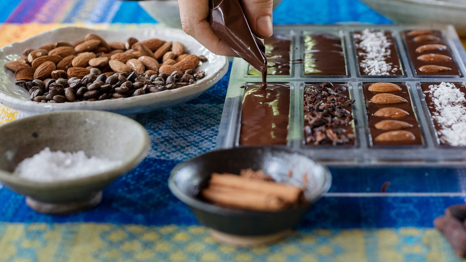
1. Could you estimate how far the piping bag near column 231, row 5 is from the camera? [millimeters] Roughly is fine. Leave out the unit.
558
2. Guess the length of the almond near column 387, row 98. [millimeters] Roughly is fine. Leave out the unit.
24
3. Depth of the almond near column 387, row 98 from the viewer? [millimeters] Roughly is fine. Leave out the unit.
554
